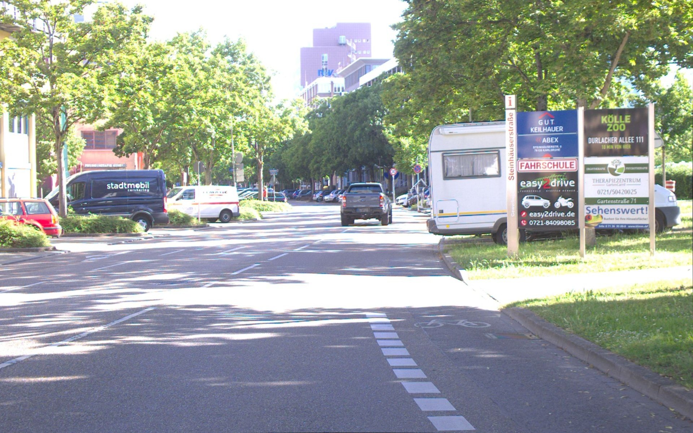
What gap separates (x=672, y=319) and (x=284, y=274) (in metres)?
10.4

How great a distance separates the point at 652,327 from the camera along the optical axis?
12300 mm

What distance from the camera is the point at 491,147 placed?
28594mm

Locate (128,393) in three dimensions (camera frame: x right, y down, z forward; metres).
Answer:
(-1.63, 1.36, 9.35)

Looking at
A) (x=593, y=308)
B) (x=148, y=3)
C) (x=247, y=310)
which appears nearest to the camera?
(x=593, y=308)

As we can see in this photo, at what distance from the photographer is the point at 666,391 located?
29.7ft

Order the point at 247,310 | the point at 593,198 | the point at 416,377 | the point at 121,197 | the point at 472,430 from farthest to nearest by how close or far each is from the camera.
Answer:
the point at 121,197, the point at 593,198, the point at 247,310, the point at 416,377, the point at 472,430

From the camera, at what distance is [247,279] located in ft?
69.5

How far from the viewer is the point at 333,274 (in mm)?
22412

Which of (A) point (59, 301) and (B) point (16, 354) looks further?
(A) point (59, 301)

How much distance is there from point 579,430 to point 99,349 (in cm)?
564

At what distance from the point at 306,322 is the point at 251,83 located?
54.4 meters

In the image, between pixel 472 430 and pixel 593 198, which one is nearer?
pixel 472 430

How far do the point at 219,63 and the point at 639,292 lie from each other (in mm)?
53791

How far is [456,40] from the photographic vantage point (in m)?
33.8

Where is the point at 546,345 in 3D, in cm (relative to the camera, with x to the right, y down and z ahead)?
(204, 134, 1247)

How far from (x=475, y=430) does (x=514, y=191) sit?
2086 centimetres

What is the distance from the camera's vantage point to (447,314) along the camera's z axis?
15.5 meters

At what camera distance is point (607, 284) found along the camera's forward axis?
61.6 feet

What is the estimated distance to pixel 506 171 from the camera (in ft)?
94.1

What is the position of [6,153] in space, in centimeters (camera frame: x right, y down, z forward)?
(-1549, -265, 5674)

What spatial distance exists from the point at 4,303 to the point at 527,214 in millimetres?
10416

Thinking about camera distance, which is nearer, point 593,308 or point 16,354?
point 16,354
